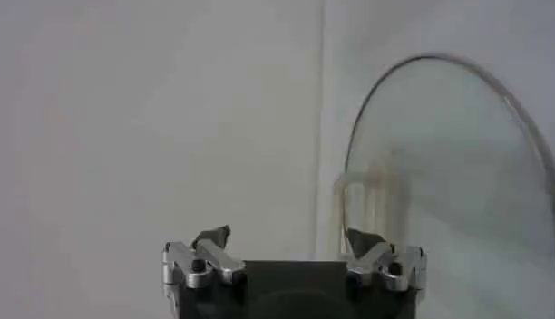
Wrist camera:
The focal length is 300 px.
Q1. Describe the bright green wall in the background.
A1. The background is whitish, not green.

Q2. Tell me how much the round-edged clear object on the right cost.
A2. The photo can't show what it cost.

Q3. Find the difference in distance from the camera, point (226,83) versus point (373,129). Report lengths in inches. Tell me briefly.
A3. Point (226,83) is farther by 7.2 in.

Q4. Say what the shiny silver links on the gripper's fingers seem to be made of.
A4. They seem to be made of metal.

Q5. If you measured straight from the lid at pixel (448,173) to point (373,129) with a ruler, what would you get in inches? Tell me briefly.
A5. My estimate is 4.9 in.

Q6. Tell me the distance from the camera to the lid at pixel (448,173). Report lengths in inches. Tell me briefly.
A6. The depth is 9.0 in.

